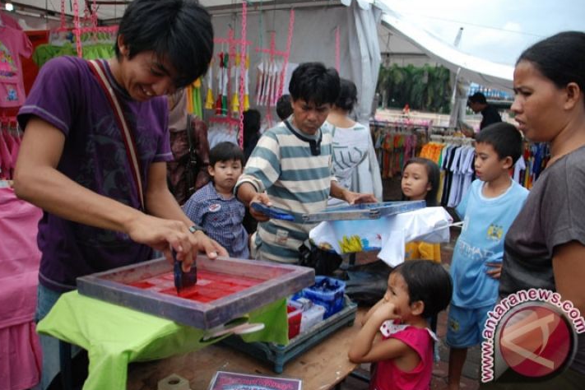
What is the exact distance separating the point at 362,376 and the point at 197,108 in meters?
4.00

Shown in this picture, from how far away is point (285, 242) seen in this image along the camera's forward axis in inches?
93.2

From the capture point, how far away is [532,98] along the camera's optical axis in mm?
1380

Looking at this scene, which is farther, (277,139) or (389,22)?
(389,22)

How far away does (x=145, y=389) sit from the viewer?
147 centimetres

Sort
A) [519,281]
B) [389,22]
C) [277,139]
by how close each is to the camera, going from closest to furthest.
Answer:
[519,281] → [277,139] → [389,22]

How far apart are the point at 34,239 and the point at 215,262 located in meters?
1.51

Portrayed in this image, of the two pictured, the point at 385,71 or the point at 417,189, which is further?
the point at 385,71

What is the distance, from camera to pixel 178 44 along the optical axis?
1.18 metres

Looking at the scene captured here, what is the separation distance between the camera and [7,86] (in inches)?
167

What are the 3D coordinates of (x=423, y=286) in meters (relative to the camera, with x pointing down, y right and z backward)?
(0.41, 0.58, -1.91)

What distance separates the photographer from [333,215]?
2.06 meters

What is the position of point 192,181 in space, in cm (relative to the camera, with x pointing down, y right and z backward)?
(-14, -106, -453)

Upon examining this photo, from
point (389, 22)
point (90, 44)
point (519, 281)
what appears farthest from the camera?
point (389, 22)

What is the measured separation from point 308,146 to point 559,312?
1.46 meters

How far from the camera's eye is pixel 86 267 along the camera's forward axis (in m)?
1.36

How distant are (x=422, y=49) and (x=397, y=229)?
5436 mm

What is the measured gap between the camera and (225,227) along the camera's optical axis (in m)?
3.24

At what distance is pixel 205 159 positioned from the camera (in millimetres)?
4499

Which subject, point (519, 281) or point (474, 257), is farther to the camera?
point (474, 257)

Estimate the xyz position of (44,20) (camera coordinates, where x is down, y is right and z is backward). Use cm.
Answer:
(-259, -367, -639)

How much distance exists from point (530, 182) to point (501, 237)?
527 cm

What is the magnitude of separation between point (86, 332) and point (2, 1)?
5.80m
